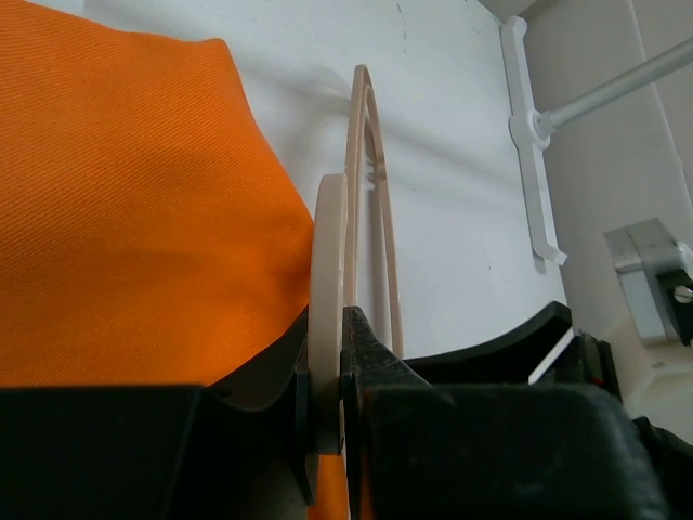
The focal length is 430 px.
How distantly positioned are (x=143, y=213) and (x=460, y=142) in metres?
0.37

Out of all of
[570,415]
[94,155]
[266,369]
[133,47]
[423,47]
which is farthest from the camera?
[423,47]

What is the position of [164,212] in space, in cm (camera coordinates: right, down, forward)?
(-7.6, -2.2, 17.4)

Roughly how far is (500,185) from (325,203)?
438mm

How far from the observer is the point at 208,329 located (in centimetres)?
19.9

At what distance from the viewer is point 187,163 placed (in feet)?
0.59

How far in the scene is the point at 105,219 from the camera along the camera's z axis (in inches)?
6.13

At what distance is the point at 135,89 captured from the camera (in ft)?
0.57

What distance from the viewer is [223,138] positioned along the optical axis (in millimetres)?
197

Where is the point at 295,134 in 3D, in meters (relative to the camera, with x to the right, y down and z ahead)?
(-0.038, -0.092, 0.298)

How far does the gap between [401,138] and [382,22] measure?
12.3 centimetres

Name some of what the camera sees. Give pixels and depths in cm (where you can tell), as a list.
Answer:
- table [455,163]: 43.7 cm
- rack [531,163]: 53.3 cm
- trousers [131,217]: 16.3 cm
- hanger [330,249]

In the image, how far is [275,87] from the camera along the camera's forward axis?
296 mm

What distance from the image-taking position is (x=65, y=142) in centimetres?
14.7

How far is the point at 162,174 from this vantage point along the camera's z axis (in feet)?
0.56

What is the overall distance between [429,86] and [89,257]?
0.38 m

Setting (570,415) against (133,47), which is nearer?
(570,415)

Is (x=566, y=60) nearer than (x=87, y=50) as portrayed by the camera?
No
